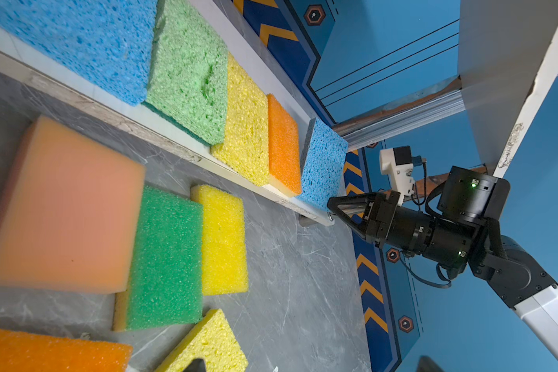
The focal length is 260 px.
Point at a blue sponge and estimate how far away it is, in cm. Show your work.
Position in the image: (326, 146)
Opposite edges: (313, 205), (330, 127)
Apparent span = √((330 − 313)² + (205 − 127)²) = 80 px
Actual span ≈ 13.1 cm
Distance = focal length × actual span / apparent span = 260 × 13.1 / 80 = 42.6 cm
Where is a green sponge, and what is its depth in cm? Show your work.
Position in the image: (161, 299)
Opposite edges: (156, 326), (168, 193)
Apparent span = √((168 − 156)² + (326 − 193)²) = 134 px
Actual span ≈ 11.4 cm
Distance = focal length × actual span / apparent span = 260 × 11.4 / 134 = 22.1 cm
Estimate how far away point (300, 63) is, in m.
0.670
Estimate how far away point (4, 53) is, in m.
0.137
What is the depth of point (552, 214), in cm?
69.4
